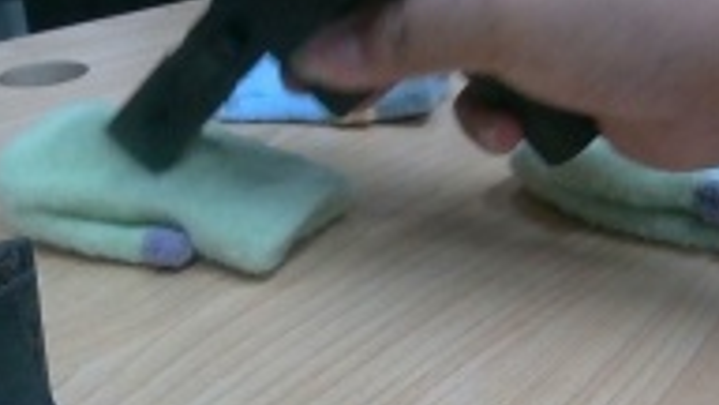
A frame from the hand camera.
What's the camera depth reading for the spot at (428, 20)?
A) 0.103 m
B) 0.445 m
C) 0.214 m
C
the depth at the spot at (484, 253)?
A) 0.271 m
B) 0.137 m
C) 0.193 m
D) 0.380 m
A
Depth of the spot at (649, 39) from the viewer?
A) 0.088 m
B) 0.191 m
B
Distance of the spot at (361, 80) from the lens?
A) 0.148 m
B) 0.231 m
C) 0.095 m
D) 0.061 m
B
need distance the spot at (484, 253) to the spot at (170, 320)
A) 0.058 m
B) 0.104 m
B
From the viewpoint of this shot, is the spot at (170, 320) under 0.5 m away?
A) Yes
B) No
A
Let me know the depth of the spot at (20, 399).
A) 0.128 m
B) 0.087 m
B
